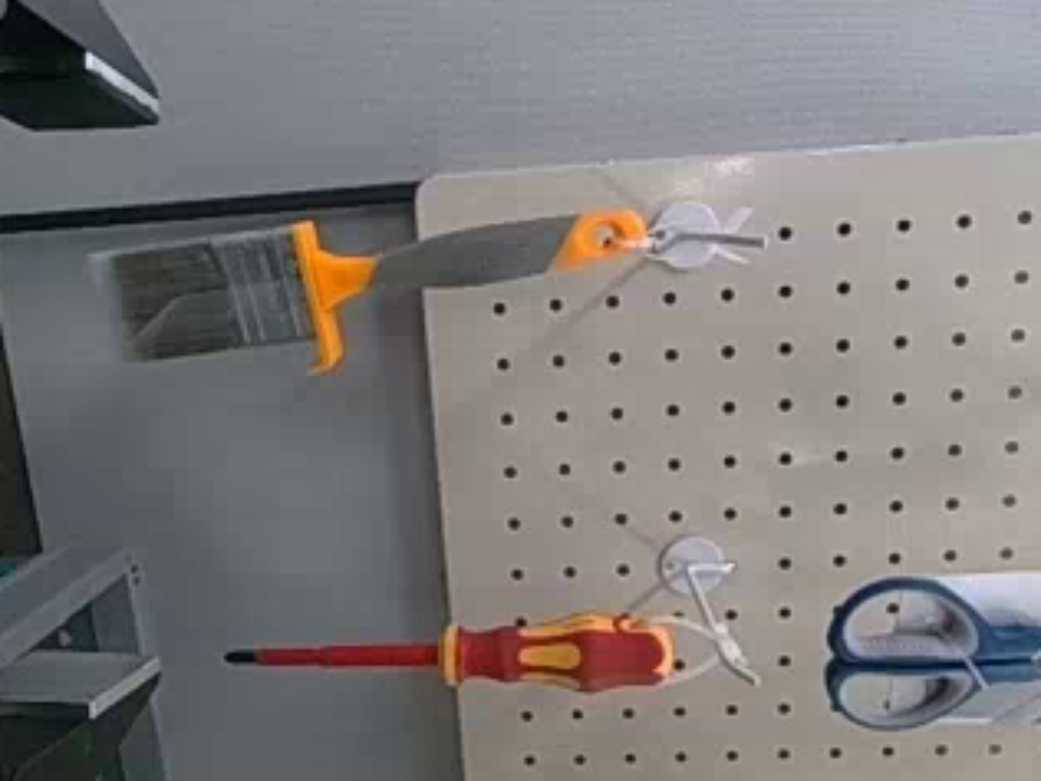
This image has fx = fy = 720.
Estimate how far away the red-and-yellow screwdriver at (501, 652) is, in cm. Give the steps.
Real size: about 19.7 cm
Edges: (228, 652), (673, 652)
Apparent size = 673 - 228 = 445 px
Depth = focal length * real size / apparent size = 720 * 19.7 / 445 = 31.9 cm
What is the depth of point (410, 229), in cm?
39.1
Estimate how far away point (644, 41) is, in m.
0.366
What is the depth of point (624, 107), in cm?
37.2
